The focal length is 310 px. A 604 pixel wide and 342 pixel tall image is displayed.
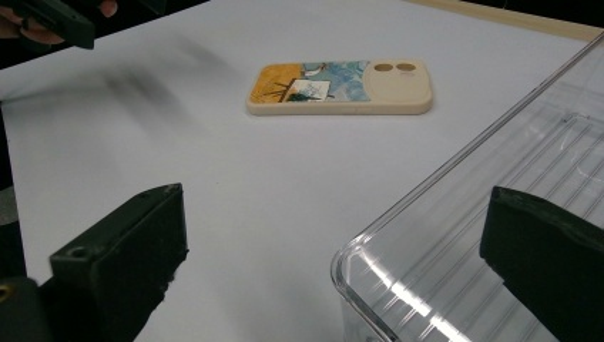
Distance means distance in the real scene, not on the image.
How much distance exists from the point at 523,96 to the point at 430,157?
10.9cm

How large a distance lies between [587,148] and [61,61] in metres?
0.608

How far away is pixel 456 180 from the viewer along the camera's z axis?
209 mm

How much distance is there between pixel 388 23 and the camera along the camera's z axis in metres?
0.381

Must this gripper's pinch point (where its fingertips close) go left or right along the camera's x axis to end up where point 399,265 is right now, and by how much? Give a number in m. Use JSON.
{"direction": "right", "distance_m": 0.047}

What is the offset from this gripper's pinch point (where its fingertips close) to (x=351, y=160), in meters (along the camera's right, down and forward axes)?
(0.029, -0.014, 0.122)

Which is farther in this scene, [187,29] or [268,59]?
[187,29]

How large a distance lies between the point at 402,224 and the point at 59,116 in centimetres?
37.5

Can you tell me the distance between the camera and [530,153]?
214 millimetres

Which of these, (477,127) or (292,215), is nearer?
(292,215)

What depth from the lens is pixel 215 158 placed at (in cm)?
25.7

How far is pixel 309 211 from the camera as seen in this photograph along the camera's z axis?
20.8 centimetres

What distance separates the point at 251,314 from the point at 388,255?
83 millimetres

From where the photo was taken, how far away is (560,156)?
0.685 ft

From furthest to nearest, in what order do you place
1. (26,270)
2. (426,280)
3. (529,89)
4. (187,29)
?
(187,29) → (529,89) → (26,270) → (426,280)

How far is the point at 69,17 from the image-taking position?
22.2 centimetres

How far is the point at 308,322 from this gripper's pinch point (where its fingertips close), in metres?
0.088

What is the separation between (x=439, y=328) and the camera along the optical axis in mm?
150

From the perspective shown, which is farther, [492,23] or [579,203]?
[492,23]

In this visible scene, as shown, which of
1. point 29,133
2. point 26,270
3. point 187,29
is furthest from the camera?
point 187,29

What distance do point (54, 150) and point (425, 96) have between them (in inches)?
13.70

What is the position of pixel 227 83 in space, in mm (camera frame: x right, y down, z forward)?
(-81, -95, 338)

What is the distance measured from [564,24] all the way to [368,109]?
9.68 inches

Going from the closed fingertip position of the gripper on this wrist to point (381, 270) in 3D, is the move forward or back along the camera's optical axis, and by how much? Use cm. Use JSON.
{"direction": "forward", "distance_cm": 6.2}

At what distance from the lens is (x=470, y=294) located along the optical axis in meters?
0.158

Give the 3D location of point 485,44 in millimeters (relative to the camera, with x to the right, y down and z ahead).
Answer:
(189, -130, 316)

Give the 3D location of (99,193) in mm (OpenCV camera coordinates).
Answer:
(-164, 18, 250)
